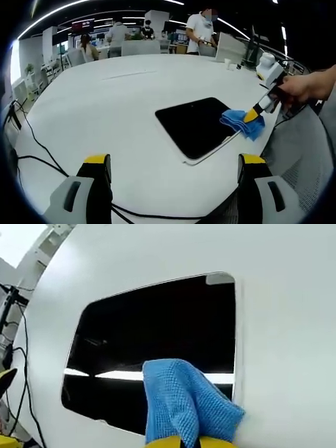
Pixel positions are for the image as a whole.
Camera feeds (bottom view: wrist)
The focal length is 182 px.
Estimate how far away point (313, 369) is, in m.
0.11
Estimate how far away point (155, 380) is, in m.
0.12
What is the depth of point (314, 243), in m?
0.13
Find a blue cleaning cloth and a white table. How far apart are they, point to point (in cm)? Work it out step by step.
Blue cleaning cloth: at (186, 402), depth ≈ 10.6 cm
White table: at (326, 275), depth ≈ 12.0 cm
Offset across the image ≈ 17.4 cm
Depth offset = 12.0 - 10.6 = 1.4 cm
Total distance = √(offset across the image² + depth offset²) = √(17.4² + 1.4²) = 17.5 cm
